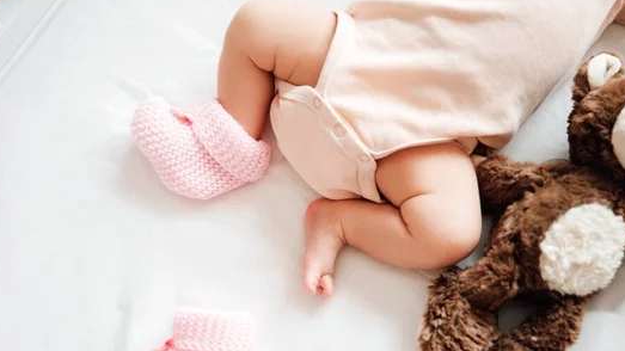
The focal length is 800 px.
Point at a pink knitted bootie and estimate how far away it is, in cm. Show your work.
Position in the image: (197, 148)
Edge pixels: (133, 124), (263, 172)
Size in the image = sqrt((263 - 133)^2 + (172 - 124)^2) = 139 px
Real size: about 10.5 cm
Distance from the camera = focal length * real size / size in the image = 800 * 10.5 / 139 = 60.4 cm
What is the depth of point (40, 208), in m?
0.619
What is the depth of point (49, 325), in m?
0.589
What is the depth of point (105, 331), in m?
0.587
